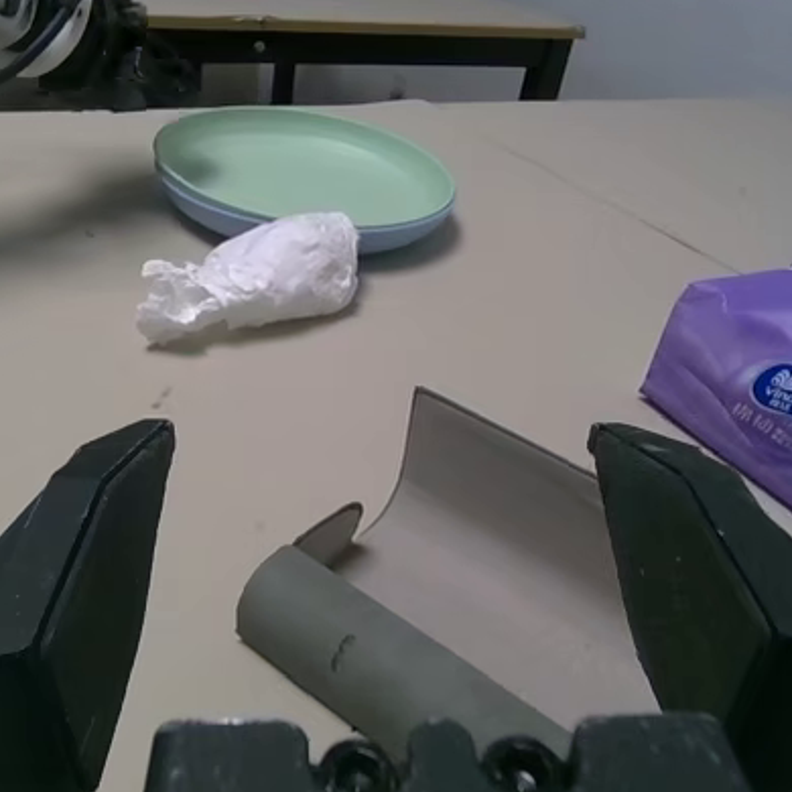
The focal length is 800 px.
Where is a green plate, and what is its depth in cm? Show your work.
Pixel: (265, 161)
Edge pixels: (155, 146), (452, 187)
Span in pixels = √((452 − 155)² + (187 − 146)²) = 300 px
True span ≈ 18.6 cm
Depth = focal length × true span ÷ span in pixels = 800 × 18.6 ÷ 300 = 49.6 cm
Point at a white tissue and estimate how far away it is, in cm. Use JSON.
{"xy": [293, 267], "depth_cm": 37.5}
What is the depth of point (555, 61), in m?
1.373
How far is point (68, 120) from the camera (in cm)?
61.2
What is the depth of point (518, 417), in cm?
34.6
